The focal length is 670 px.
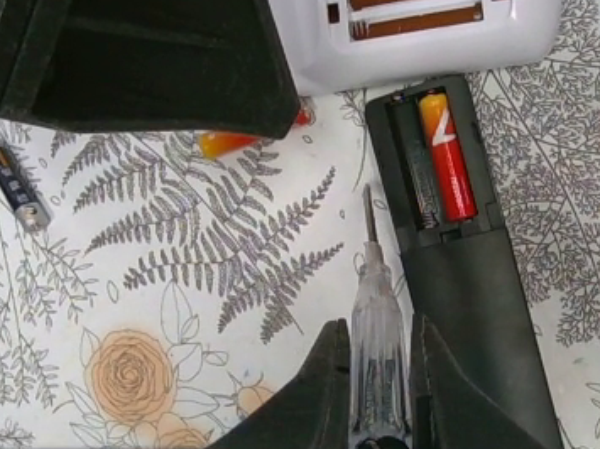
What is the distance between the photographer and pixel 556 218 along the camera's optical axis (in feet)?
0.716

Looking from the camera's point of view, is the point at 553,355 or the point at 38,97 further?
the point at 553,355

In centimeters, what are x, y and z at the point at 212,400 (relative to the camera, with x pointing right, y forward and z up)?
(-3.4, 26.5, -7.0)

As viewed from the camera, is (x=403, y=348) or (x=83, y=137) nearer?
(x=403, y=348)

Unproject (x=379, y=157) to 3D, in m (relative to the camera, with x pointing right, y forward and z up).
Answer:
(0.028, 0.233, 0.023)

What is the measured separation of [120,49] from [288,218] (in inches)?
4.50

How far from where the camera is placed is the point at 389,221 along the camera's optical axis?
0.786ft

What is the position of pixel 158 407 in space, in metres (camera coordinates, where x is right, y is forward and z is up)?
(-0.056, 0.274, -0.074)

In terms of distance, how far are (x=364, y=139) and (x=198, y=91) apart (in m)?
0.090

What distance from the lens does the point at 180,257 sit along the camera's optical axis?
27.1 centimetres

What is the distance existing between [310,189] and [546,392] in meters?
0.112

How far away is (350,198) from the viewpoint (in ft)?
0.805

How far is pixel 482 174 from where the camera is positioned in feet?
0.715

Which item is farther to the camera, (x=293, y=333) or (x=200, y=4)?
(x=293, y=333)

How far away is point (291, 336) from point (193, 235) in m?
0.056

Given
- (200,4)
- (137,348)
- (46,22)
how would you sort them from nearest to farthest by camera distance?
1. (46,22)
2. (200,4)
3. (137,348)

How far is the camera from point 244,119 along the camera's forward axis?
180 millimetres

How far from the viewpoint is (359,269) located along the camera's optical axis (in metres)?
0.244

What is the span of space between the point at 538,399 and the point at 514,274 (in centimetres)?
4.3

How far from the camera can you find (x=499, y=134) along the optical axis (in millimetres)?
226

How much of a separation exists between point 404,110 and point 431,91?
0.011 meters

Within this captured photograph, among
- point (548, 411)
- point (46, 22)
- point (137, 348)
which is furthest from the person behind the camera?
point (137, 348)

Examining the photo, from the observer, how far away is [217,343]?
0.265 m
